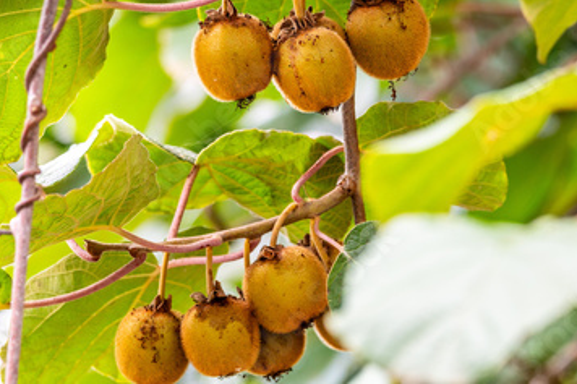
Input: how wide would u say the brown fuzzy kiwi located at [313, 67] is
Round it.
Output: 5 centimeters
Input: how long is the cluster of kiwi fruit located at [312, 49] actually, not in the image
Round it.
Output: 14 centimeters
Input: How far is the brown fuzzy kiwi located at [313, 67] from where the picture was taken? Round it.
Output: 77 centimeters
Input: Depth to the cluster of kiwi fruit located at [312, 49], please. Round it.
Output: 77 centimeters
